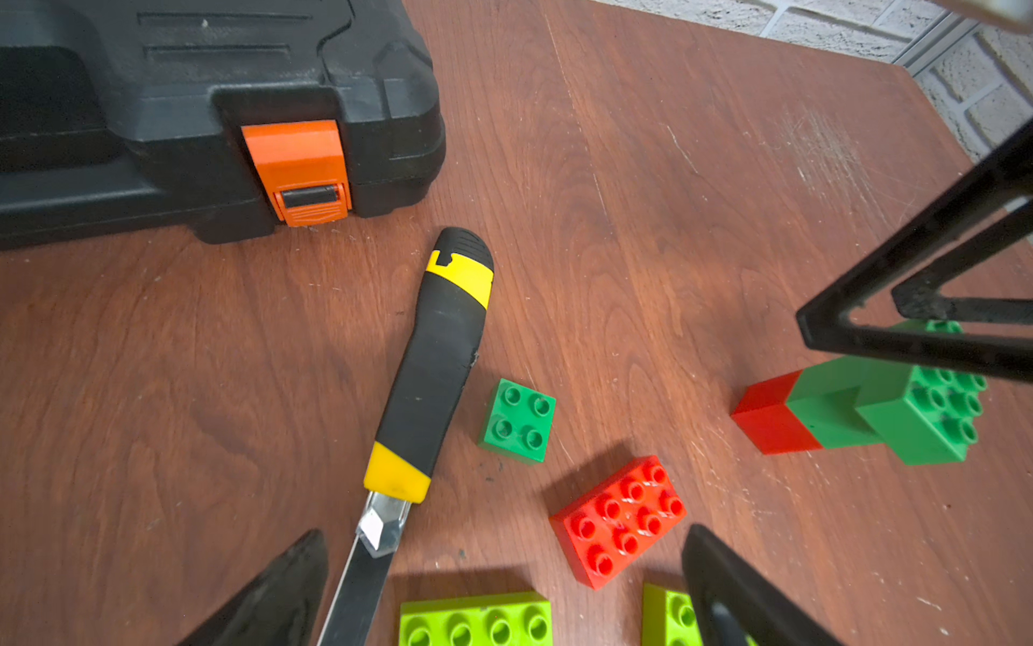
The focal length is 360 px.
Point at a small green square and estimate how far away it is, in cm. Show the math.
Position in the image: (518, 425)
Edge pixels: (488, 413), (550, 431)
Size in the image = sqrt((550 - 488)^2 + (431 - 413)^2) = 65 px
Actual size: about 3.3 cm
Distance = focal length * actual size / size in the image = 360 * 3.3 / 65 = 18.3 cm
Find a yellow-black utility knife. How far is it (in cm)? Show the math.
Position in the image: (439, 357)
Edge pixels: (377, 433), (439, 451)
Size in the image = sqrt((439 - 377)^2 + (451 - 433)^2) = 65 px
Actual size: about 3.0 cm
Distance = focal length * actual size / size in the image = 360 * 3.0 / 65 = 16.6 cm
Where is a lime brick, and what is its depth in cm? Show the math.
Position in the image: (496, 620)
Edge pixels: (400, 618), (551, 618)
Size in the image = 551 - 400 = 151 px
Actual size: about 6.2 cm
Distance = focal length * actual size / size in the image = 360 * 6.2 / 151 = 14.8 cm
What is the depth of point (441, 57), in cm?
28.4
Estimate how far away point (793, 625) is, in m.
0.062
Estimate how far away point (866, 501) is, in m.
0.244
